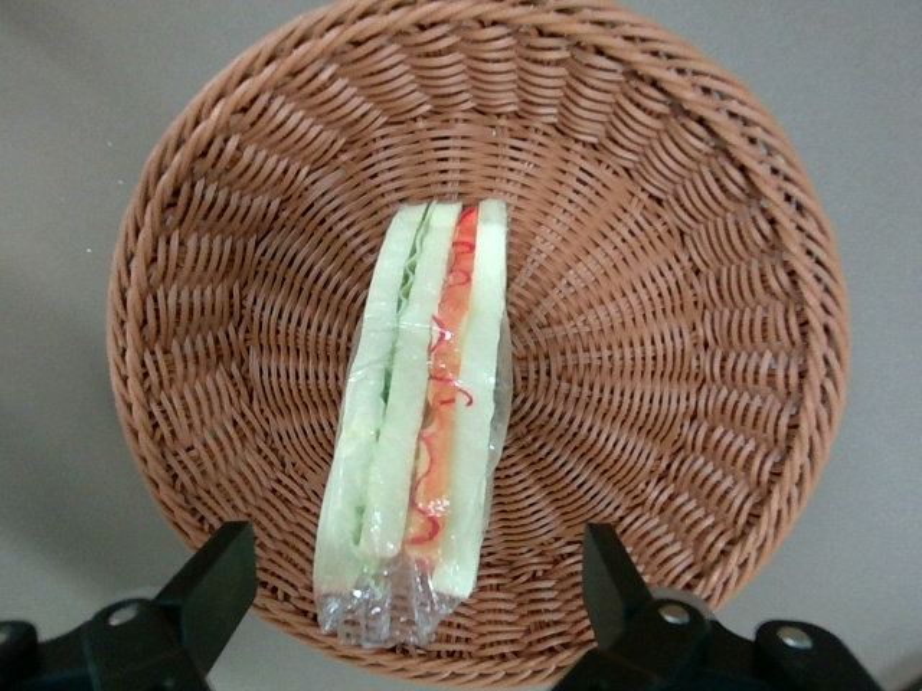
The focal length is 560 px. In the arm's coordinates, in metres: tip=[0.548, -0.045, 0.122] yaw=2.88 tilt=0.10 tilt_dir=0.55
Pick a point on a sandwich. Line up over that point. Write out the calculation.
Sandwich: pixel (419, 416)
Going straight down, the gripper lands at: (424, 528)
Error right in the image ≈ -0.004 m
Error up in the image ≈ 0.027 m
Image right, in the arm's axes = (cos(yaw), sin(yaw)) = (cos(2.88), sin(2.88)) = (-0.966, 0.259)
Image up, in the arm's axes = (-sin(yaw), cos(yaw)) = (-0.259, -0.966)
Move = error right × image right + error up × image up = -0.004 × (-0.966, 0.259) + 0.027 × (-0.259, -0.966) = (-0.003, -0.027) m
Goal = tip + move = (0.548, -0.045) + (-0.003, -0.027) = (0.545, -0.072) m
Distance to move = √((-0.003)² + (-0.027)²) = 0.027 m
Lined up before moving (within 0.02 m)? 0.027 ≥ 0.02, so no
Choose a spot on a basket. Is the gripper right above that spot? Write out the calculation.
Basket: pixel (693, 232)
Going straight down, the gripper lands at: (424, 528)
Error right in the image ≈ 0.104 m
Error up in the image ≈ 0.083 m
Image right, in the arm's axes = (cos(yaw), sin(yaw)) = (cos(2.88), sin(2.88)) = (-0.966, 0.259)
Image up, in the arm's axes = (-sin(yaw), cos(yaw)) = (-0.259, -0.966)
Move = error right × image right + error up × image up = 0.104 × (-0.966, 0.259) + 0.083 × (-0.259, -0.966) = (-0.122, -0.053) m
Goal = tip + move = (0.548, -0.045) + (-0.122, -0.053) = (0.426, -0.098) m
Distance to move = √((-0.122)² + (-0.053)²) = 0.133 m
Lined up (within 0.02 m)? 0.133 ≥ 0.02, so no
